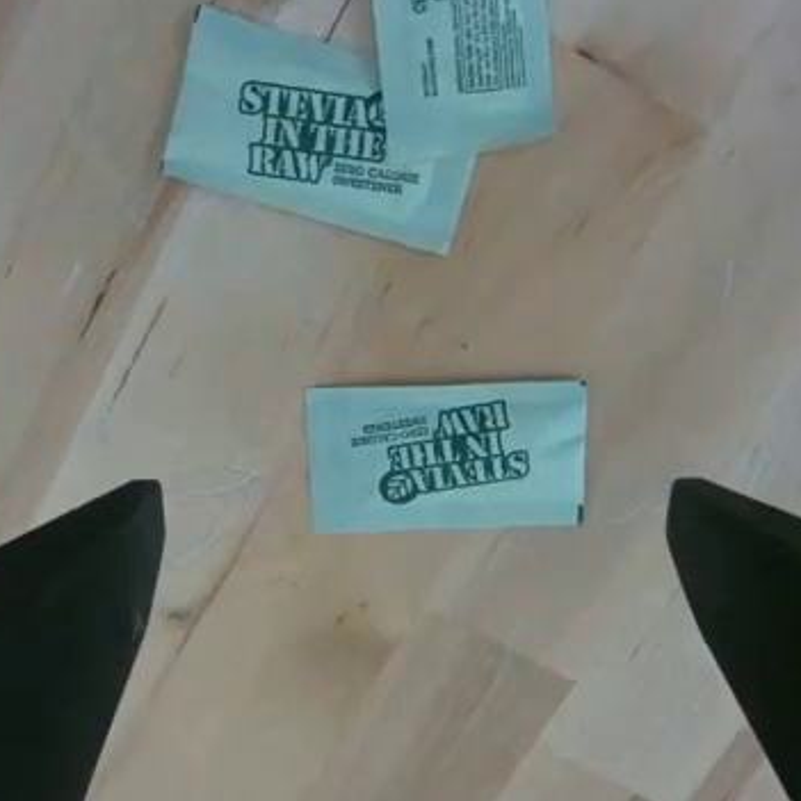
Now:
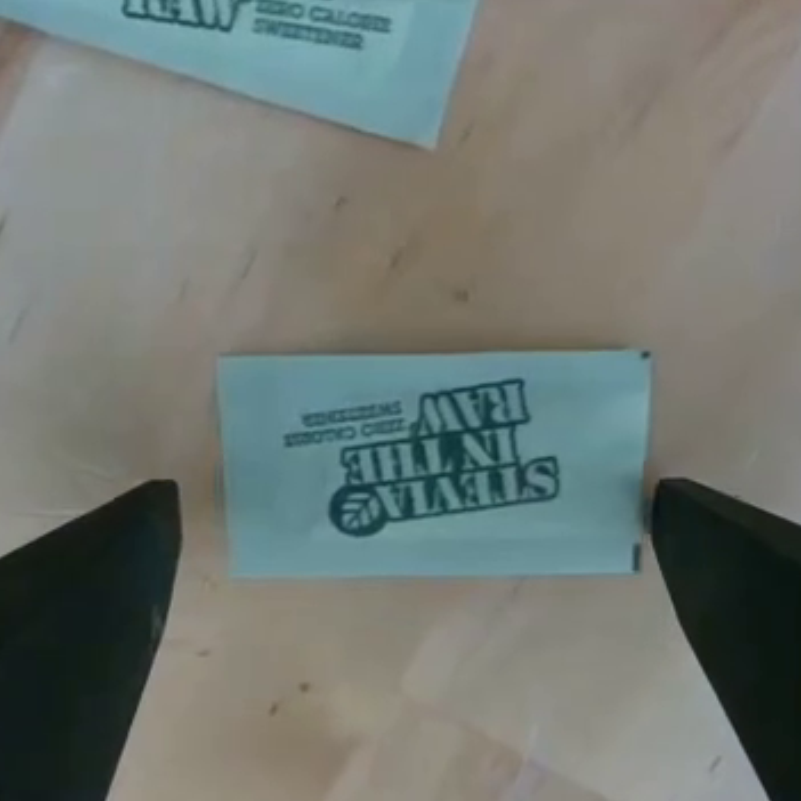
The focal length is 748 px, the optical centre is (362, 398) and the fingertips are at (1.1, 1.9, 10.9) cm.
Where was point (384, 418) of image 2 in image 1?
[415, 426]
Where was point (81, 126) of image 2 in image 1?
[217, 242]
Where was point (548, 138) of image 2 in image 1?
[520, 247]
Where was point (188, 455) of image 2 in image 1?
[285, 452]
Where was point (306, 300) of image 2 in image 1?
[366, 350]
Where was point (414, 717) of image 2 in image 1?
[435, 623]
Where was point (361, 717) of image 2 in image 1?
[400, 624]
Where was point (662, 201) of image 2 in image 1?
[593, 286]
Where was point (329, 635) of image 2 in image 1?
[378, 570]
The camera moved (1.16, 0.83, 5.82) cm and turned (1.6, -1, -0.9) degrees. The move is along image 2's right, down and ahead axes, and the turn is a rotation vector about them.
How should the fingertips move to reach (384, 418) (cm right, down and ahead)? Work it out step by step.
In image 1: (415, 426)
Lens distortion: small
With the camera's turn undone = (415, 426) rotated by (-1.6, 1, 0.9) degrees = (428, 448)
Shift in x = 428 − 384 = 44 px
Pixels from centre = 428 − 362 = 66 px
Depth = (focal length × move right − pixels from centre × move ahead) / shift = (748 × 1.16 − 66 × 5.82) / 44 = (867.68 − 384.12) / 44 = 483.56 / 44 = 11.0 cm
Right of the camera = (x − centre x) × depth / focal length = (384 − 362) × 11.0 / 748 = 0.3 cm
Down from the camera = (y − centre y) × depth / focal length = (418 − 398) × 11.0 / 748 = 0.3 cm
From the fingertips = (right, down, depth) − fingertips = (0.3, 0.3, 11.0) − (1.1, 1.9, 10.9) = (-0.8, -1.6, 0.1) cm
Between the fingers? maybe
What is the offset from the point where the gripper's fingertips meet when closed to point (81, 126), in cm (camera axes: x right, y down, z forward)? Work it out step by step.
In image 1: (217, 242)
Lens distortion: small
With the camera's turn undone = (217, 242) rotated by (-1.6, 1, 0.9) degrees = (234, 262)
Shift in x = 234 − 81 = 153 px
Pixels from centre = 234 − 362 = -128 px
Depth = (focal length × move right − pixels from centre × move ahead) / shift = (748 × 1.16 − (-128) × 5.82) / 153 = (867.68 − (-744.96)) / 153 = 1612.64 / 153 = 10.5 cm
Right of the camera = (x − centre x) × depth / focal length = (81 − 362) × 10.5 / 748 = -3.9 cm
Down from the camera = (y − centre y) × depth / focal length = (126 − 398) × 10.5 / 748 = -3.8 cm
From the fingertips = (right, down, depth) − fingertips = (-3.9, -3.8, 10.5) − (1.1, 1.9, 10.9) = (-5.0, -5.7, -0.4) cm
Between the fingers? no
